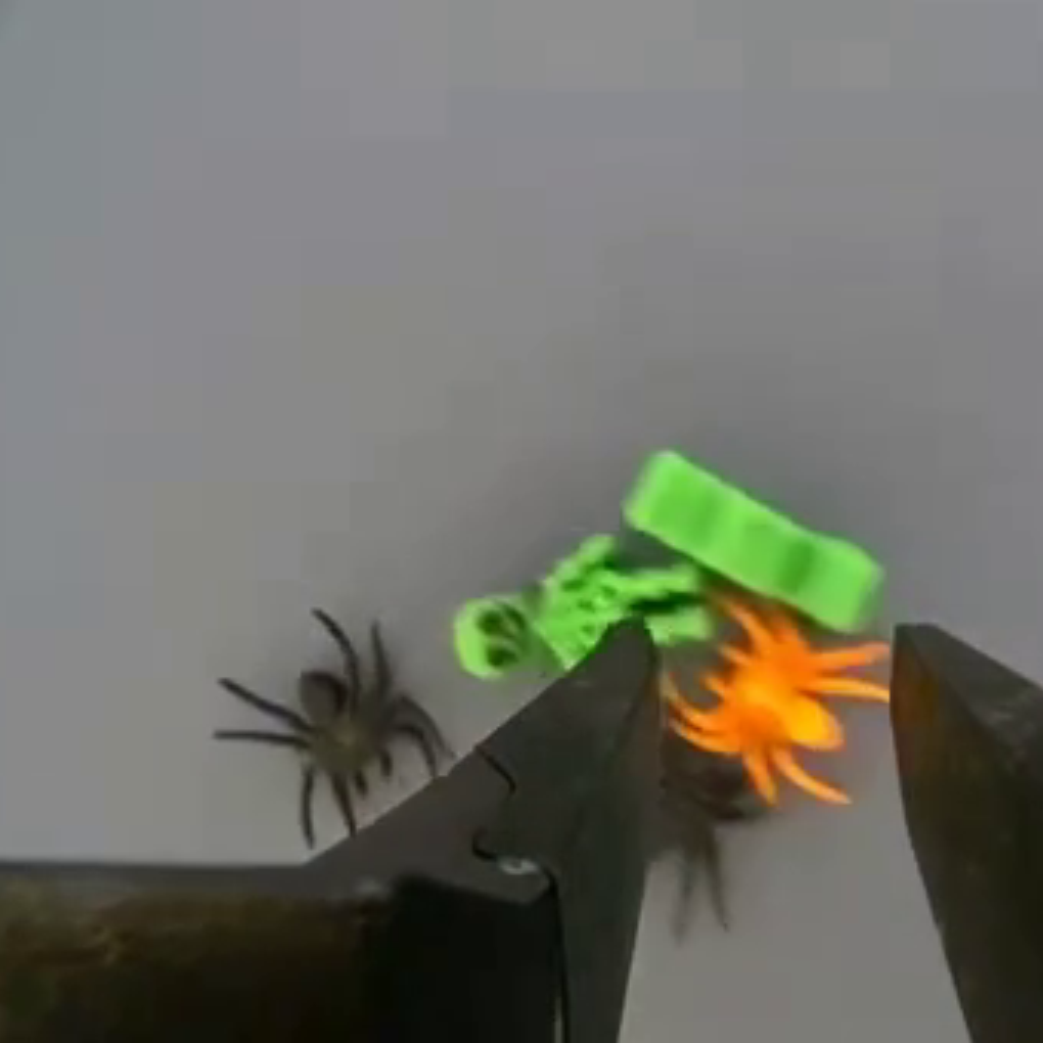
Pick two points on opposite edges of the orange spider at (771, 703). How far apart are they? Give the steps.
Real span ~ 2.3 cm
Edge pixels: (750, 781), (793, 627)
Span in pixels = sqrt((793 - 750)**2 + (781 - 627)**2) = 160 px
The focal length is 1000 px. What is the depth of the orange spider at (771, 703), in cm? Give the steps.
Depth = focal length * real span / span in pixels = 1000 * 2.3 / 160 = 14.4 cm
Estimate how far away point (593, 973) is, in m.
0.073
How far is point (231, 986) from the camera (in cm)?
3.6
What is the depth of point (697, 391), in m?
0.142
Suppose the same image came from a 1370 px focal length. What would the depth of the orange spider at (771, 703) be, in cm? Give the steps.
Depth = focal length * real span / span in pixels = 1370 * 2.3 / 160 = 19.7 cm
